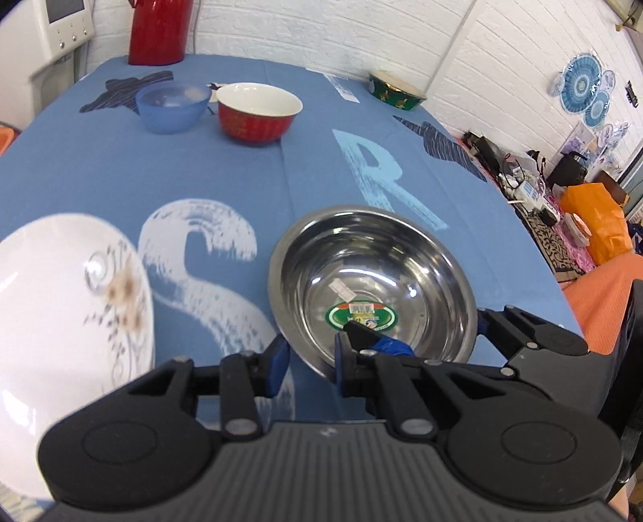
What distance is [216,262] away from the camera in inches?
8.82

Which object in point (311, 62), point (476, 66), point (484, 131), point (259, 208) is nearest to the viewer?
point (259, 208)

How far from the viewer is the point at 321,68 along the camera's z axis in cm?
66.5

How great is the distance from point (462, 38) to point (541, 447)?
3.165 feet

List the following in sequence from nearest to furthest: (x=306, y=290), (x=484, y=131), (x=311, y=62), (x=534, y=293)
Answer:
(x=306, y=290) → (x=534, y=293) → (x=311, y=62) → (x=484, y=131)

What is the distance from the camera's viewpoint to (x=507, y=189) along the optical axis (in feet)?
2.616

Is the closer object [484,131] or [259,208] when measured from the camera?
[259,208]

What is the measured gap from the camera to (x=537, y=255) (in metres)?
0.437

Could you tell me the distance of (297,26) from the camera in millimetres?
552

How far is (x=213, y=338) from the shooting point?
18.7 centimetres

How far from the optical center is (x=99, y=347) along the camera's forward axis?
0.129m

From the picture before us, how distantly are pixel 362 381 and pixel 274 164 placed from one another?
28.7cm

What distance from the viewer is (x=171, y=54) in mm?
444

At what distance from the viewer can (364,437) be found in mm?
57

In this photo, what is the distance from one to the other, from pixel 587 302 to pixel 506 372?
0.816 m

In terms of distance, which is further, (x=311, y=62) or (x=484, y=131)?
(x=484, y=131)

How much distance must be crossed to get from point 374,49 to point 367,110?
272 millimetres

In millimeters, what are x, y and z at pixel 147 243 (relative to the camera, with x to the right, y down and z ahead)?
(-149, -19, 210)

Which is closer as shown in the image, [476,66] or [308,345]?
[308,345]

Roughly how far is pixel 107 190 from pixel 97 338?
6.66 inches

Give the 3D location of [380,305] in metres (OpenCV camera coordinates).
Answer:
(0.036, 0.028, 0.222)

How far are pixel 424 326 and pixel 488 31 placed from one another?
0.935 metres

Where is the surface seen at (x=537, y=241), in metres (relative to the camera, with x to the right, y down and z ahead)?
(0.559, -0.070, 0.674)
